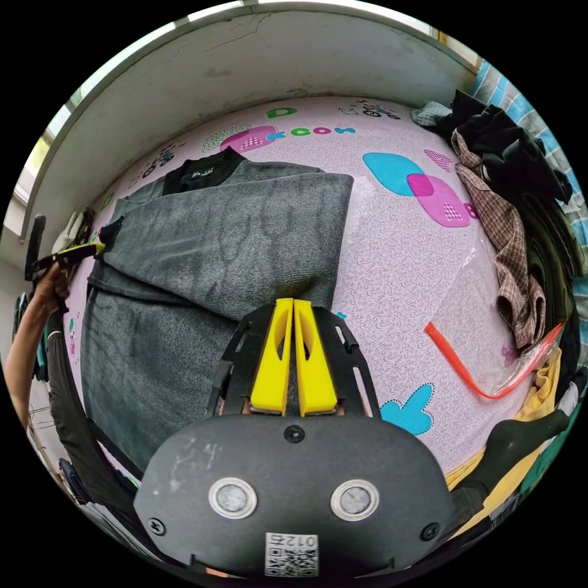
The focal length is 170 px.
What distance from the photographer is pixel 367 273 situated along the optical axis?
21.3 centimetres

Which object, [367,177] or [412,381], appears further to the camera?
[367,177]

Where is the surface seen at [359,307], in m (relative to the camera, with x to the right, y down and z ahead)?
(0.079, 0.009, 0.205)

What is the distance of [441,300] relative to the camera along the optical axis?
197 millimetres

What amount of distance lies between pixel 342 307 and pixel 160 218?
35.3 centimetres

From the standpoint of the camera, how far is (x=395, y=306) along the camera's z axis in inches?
7.94

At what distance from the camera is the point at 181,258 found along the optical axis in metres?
0.207

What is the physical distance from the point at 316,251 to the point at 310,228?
3.3 cm

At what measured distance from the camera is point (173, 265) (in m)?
0.205

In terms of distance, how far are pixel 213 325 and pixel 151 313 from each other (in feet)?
0.412

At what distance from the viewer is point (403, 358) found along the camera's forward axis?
0.615 ft

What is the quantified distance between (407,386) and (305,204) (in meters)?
0.272

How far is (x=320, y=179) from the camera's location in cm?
21.3

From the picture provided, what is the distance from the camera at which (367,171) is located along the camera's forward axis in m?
0.251

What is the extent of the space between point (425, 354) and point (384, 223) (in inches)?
7.70

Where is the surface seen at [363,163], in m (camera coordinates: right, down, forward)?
(0.132, -0.262, 0.256)

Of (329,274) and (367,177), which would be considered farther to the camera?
(367,177)

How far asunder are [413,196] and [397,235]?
0.360 feet

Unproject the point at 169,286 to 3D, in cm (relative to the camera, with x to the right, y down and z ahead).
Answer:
(-17.2, -1.8, 19.7)

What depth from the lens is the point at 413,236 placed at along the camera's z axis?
219 mm
